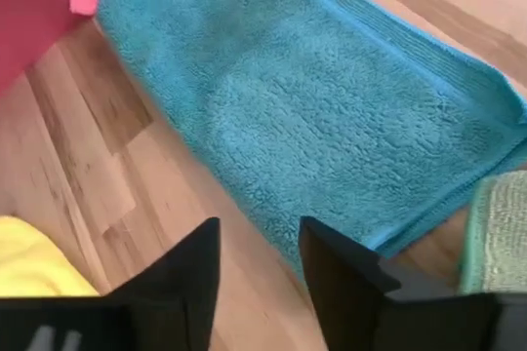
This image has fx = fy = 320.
How far forward is the yellow towel at pixel (x=7, y=263), measured from the fingertips along where the gripper points?

Approx. 84 millimeters.

need to line up on the teal towel at pixel (x=345, y=121), how much each way

57 millimeters right, 20 millimeters up.

Quick check: fingertips to the teal towel at pixel (x=345, y=121), along the approach axis, how far?

Approx. 94 millimeters.

Lining up with the yellow towel at pixel (x=7, y=263) — what's the left/right and up/down move for the gripper?

166 millimeters left, 76 millimeters down.

